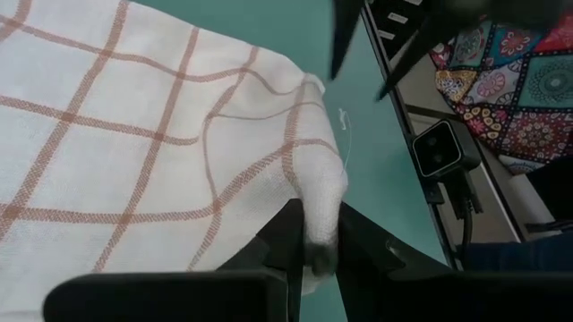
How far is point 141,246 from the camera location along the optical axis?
0.160m

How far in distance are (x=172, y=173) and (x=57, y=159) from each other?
2.46 inches

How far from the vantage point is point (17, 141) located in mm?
161

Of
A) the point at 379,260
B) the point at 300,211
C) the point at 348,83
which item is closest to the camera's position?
the point at 379,260

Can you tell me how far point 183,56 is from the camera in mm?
245

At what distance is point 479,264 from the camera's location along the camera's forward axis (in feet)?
0.815

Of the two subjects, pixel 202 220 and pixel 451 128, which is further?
pixel 451 128

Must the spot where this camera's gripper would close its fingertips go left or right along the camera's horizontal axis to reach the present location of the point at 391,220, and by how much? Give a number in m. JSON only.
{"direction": "right", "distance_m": 0.077}

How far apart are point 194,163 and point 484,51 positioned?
262.1cm

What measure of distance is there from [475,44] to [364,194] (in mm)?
2605

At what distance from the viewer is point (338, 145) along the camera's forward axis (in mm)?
265

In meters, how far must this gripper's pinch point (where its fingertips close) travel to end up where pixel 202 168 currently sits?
0.112

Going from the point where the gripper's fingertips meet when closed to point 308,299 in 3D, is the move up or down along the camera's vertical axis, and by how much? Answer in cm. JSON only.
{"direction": "down", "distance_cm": 6.8}

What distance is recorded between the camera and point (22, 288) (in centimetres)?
13.3

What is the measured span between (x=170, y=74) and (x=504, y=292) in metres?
0.246

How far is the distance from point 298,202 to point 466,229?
219 millimetres

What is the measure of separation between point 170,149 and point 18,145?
0.261 feet

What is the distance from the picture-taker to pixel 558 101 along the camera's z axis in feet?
5.790

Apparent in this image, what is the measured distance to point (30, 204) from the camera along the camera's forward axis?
149 millimetres

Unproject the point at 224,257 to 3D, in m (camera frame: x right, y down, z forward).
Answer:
(-0.037, 0.053, 0.166)

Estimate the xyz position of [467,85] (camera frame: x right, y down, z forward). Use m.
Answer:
(1.366, -0.603, 2.197)

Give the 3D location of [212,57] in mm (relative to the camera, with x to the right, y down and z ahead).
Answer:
(-67, -93, 253)

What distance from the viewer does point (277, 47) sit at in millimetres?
304

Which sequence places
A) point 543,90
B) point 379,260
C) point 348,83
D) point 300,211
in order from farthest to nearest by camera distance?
point 543,90
point 348,83
point 300,211
point 379,260

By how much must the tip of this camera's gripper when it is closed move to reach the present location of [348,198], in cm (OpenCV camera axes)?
(3.9, 0.9, 13.1)

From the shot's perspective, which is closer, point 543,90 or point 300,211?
point 300,211

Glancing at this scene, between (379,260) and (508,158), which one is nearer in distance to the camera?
(379,260)
